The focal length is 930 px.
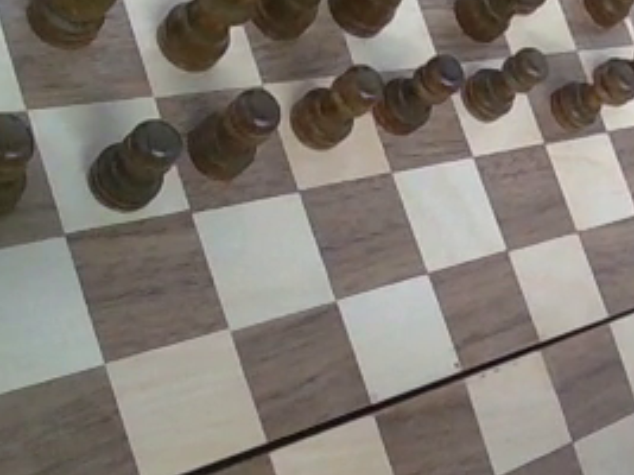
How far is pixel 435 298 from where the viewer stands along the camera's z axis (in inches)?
9.93

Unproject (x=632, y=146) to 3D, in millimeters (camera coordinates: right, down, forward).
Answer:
(108, -31, 310)

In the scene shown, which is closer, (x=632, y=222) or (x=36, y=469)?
(x=36, y=469)

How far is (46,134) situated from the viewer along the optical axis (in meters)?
0.215

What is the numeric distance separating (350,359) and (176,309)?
0.046 meters

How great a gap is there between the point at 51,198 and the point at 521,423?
0.137 m

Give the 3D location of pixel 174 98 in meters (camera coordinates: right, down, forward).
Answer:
(-0.034, -0.034, 0.232)

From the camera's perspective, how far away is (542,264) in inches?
10.80

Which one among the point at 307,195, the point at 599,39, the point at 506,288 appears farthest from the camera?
the point at 599,39

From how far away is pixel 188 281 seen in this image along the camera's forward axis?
0.220 m

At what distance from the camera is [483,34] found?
0.286 metres

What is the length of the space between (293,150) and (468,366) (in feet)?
0.246

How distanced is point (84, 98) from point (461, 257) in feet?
0.358

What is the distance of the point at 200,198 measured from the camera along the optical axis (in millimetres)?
228

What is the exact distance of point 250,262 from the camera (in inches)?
9.01

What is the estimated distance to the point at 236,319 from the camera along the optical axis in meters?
0.223

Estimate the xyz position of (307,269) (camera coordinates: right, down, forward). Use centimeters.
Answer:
(-0.2, 0.8, 23.6)

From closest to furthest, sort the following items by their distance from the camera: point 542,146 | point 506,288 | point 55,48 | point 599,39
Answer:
1. point 55,48
2. point 506,288
3. point 542,146
4. point 599,39

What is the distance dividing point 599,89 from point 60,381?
0.588 feet

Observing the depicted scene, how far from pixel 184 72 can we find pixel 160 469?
0.097m

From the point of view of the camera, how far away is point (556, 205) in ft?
0.932

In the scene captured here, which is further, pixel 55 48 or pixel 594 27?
pixel 594 27

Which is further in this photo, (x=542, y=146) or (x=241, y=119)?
(x=542, y=146)
